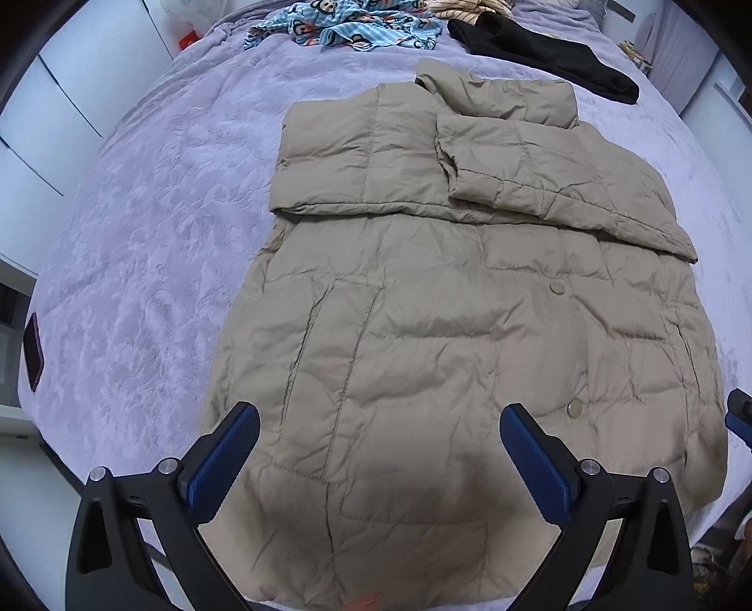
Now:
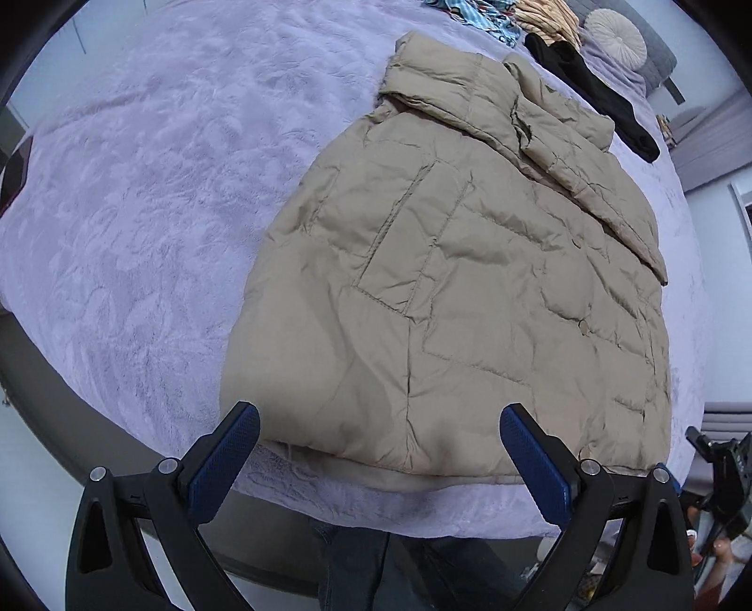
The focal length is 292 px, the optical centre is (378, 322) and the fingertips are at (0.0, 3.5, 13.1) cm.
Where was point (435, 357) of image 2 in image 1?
[354, 520]
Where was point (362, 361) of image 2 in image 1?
[283, 533]
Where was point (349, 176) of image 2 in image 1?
[240, 357]
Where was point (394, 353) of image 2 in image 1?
[313, 521]
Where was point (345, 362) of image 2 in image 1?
[262, 540]
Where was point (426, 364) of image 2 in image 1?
[345, 527]
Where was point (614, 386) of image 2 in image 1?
[632, 453]
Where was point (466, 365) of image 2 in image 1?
[387, 523]
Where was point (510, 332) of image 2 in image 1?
[446, 472]
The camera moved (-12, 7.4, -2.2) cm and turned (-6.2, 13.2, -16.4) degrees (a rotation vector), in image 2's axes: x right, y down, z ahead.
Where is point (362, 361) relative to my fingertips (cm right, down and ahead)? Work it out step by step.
Match in image 1: (283, 533)
Lens distortion: too large to triangulate
Depth by eye ≈ 16.4 cm
Right of the camera = (x - centre x) · depth / focal length = (362 - 378) · 16.4 / 292 = -0.9 cm
Down from the camera = (y - centre y) · depth / focal length = (361 - 322) · 16.4 / 292 = 2.2 cm
From the fingertips = (right, down, depth) - fingertips = (-0.9, 2.2, 16.4) - (0.0, 3.5, 13.1) = (-0.9, -1.3, 3.3) cm
Between the fingers? no
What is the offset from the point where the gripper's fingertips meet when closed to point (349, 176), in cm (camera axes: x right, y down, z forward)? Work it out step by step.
Match in image 1: (240, 357)
Lens distortion: small
With the camera's turn undone = (240, 357) rotated by (6.2, -13.2, 16.4) degrees = (146, 271)
Parallax in x = 146 - 349 = -203 px
Pixels from centre = 146 - 378 = -232 px
Depth = (focal length · move right - pixels from centre · move ahead) / parallax = (292 · (-12) - (-232) · (-2.2)) / (-203) = (-3504 - 510.4) / (-203) = -4014.4 / (-203) = 19.8 cm
Right of the camera ≈ -2.1 cm
Down from the camera ≈ -10.8 cm
From the fingertips = (right, down, depth) - fingertips = (-2.1, -10.8, 19.8) - (0.0, 3.5, 13.1) = (-2.1, -14.3, 6.7) cm
Between the fingers? no
